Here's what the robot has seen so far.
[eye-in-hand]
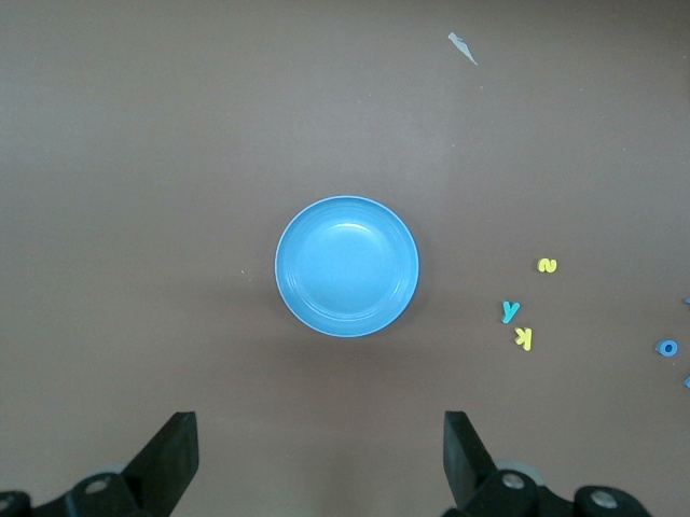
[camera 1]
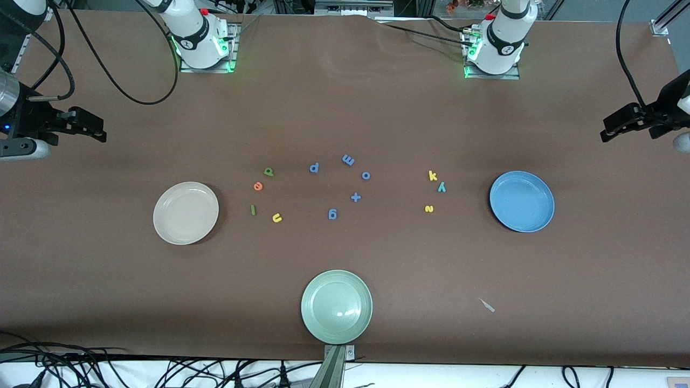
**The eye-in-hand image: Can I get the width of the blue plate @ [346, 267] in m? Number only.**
0.198

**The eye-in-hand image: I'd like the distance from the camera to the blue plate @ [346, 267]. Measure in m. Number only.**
0.596

